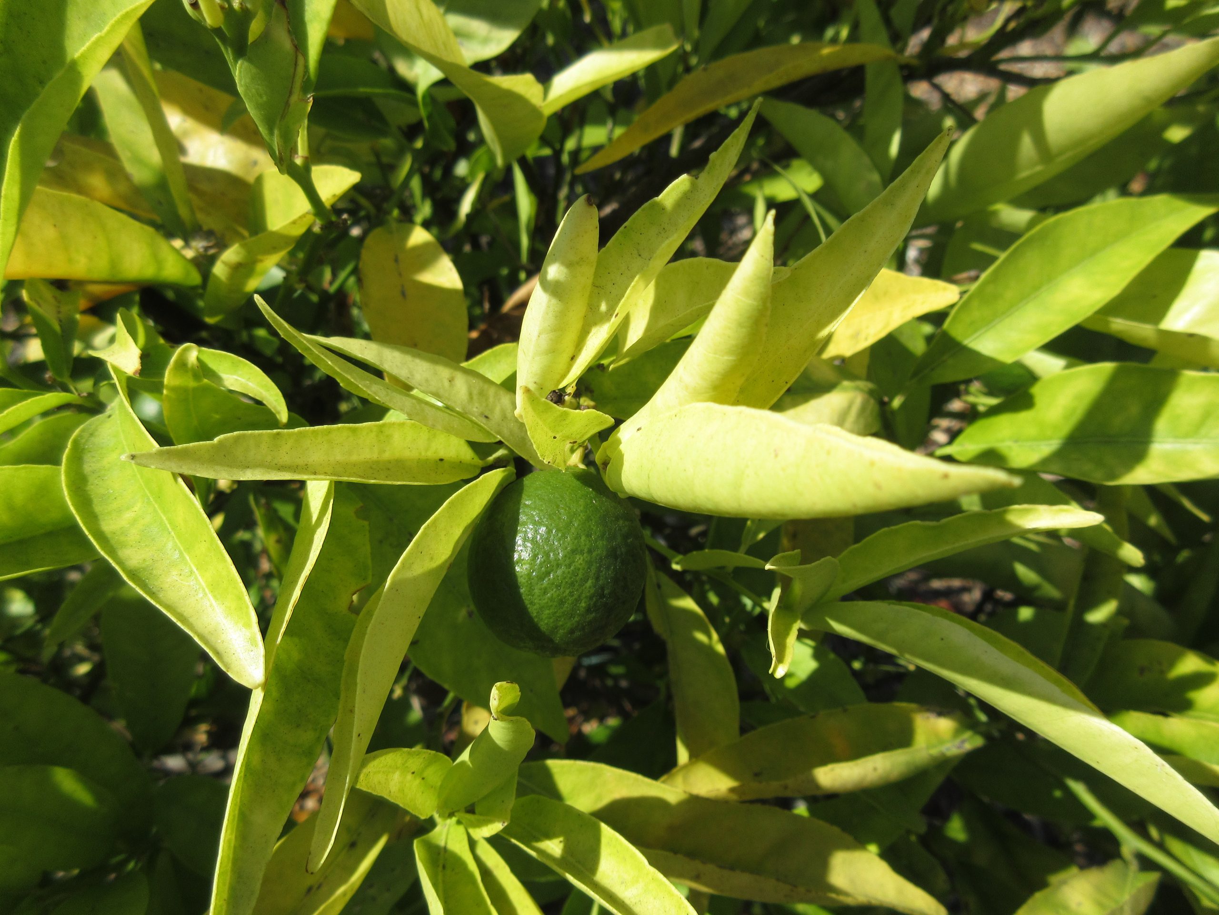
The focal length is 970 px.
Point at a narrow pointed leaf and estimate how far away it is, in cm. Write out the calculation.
Location: (777, 466)
Opposite edges: (605, 455), (1014, 484)
Apparent size = sqrt((1014 - 605)^2 + (484 - 455)^2) = 410 px
Physical size: about 6.9 cm
Depth = focal length * physical size / apparent size = 970 * 6.9 / 410 = 16.3 cm
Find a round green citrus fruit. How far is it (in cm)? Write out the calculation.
Location: (557, 563)
Opposite edges: (530, 650), (584, 470)
Apparent size = sqrt((584 - 530)^2 + (650 - 470)^2) = 188 px
Physical size: about 4.3 cm
Depth = focal length * physical size / apparent size = 970 * 4.3 / 188 = 22.2 cm
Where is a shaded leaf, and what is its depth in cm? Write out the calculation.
Location: (945, 539)
Opposite edges: (840, 566), (1101, 515)
Apparent size = sqrt((1101 - 840)^2 + (566 - 515)^2) = 266 px
Physical size: about 6.1 cm
Depth = focal length * physical size / apparent size = 970 * 6.1 / 266 = 22.2 cm
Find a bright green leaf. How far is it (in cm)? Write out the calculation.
Location: (324, 454)
Opposite edges: (131, 458), (474, 454)
Apparent size = sqrt((474 - 131)^2 + (458 - 454)^2) = 343 px
Physical size: about 6.9 cm
Depth = focal length * physical size / apparent size = 970 * 6.9 / 343 = 19.5 cm
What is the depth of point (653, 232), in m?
0.215
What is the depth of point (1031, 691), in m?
0.196
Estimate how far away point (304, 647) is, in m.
0.222
